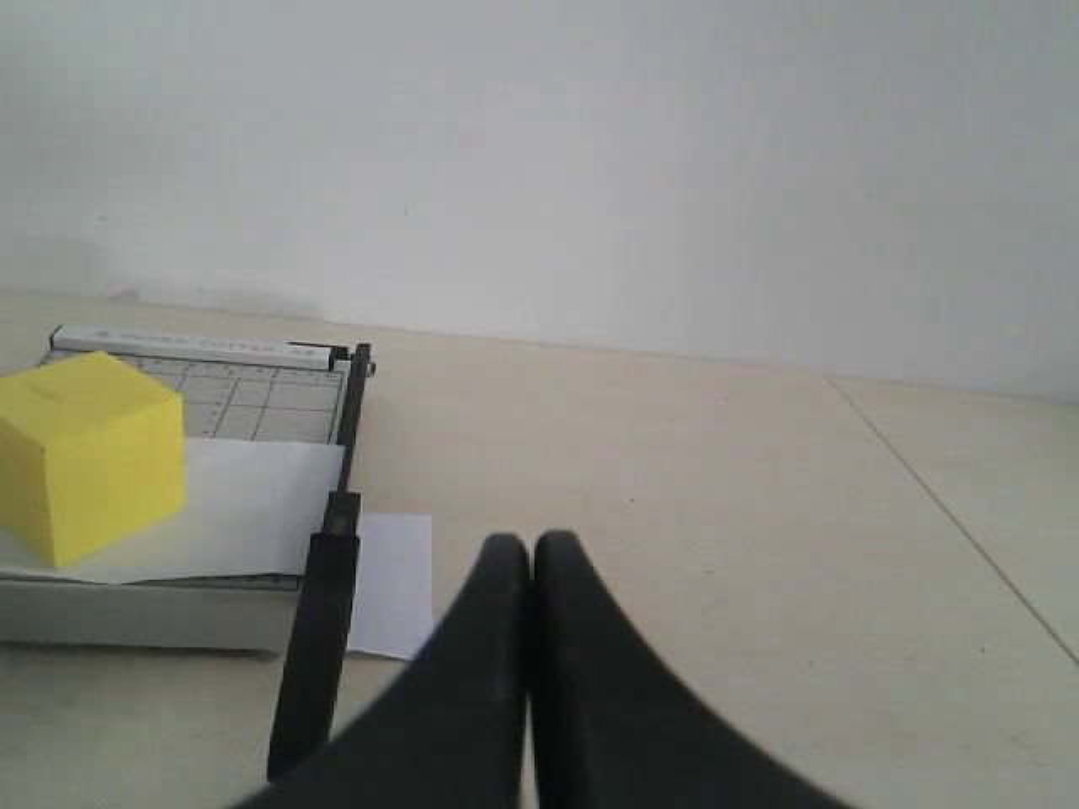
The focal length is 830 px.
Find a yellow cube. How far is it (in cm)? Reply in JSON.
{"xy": [91, 428], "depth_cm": 33.9}
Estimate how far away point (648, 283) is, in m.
0.685
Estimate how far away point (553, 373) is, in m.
0.660
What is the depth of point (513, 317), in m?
0.693
